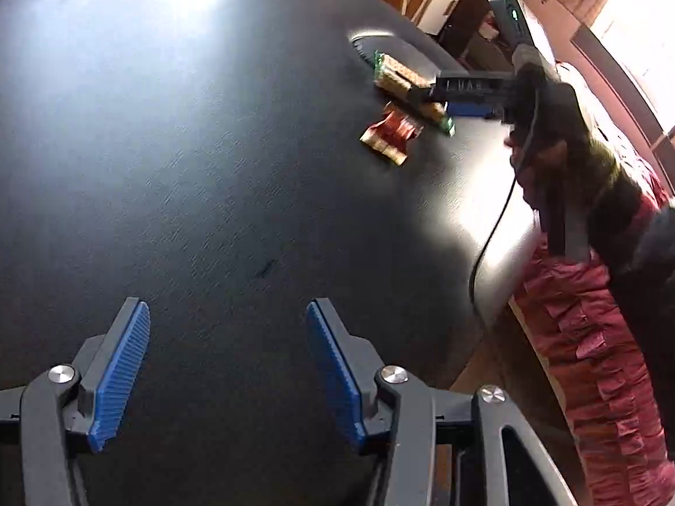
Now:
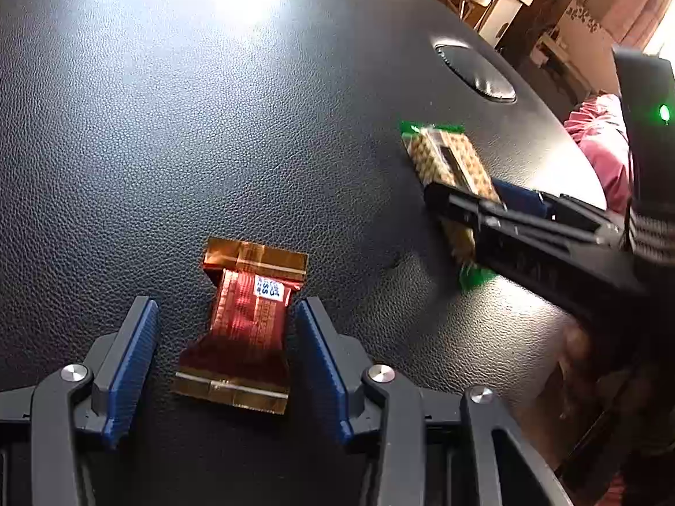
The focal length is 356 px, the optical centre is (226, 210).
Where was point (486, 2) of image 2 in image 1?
out of view
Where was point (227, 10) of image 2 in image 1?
[131, 38]
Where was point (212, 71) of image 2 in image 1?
[107, 106]
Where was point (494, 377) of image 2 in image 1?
hidden
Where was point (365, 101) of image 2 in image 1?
[256, 114]
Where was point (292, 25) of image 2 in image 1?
[193, 43]
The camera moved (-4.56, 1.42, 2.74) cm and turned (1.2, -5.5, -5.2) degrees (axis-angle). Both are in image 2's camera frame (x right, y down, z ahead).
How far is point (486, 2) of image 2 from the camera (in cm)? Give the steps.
In image 1: out of view, so can't triangulate
Depth by eye: about 107.3 cm
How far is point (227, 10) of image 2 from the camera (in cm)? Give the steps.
In image 1: (131, 38)
Lens distortion: too large to triangulate
Depth by eye: about 27.0 cm
